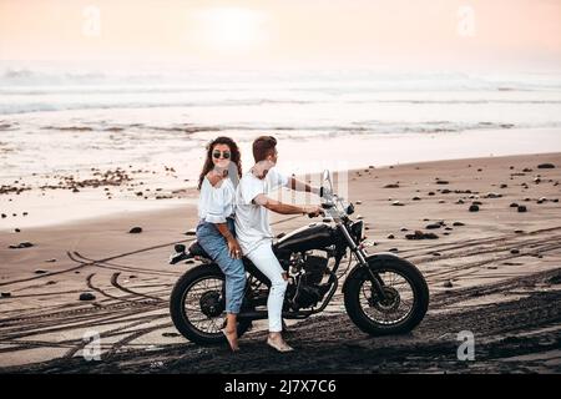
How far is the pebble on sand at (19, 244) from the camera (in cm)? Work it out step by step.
Edge pixels: (8, 246), (33, 244)
True span ≈ 31.6 cm
Span in the image = sqrt((33 - 8)^2 + (246 - 244)^2) = 25 px
Focal length ≈ 960 px
Distance = focal length * true span / span in the image = 960 * 31.6 / 25 = 1213.4 cm
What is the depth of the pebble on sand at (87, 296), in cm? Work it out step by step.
Edge pixels: (78, 296), (96, 296)
True span ≈ 16.3 cm
Span in the image = 96 - 78 = 18 px
Distance = focal length * true span / span in the image = 960 * 16.3 / 18 = 869.3 cm
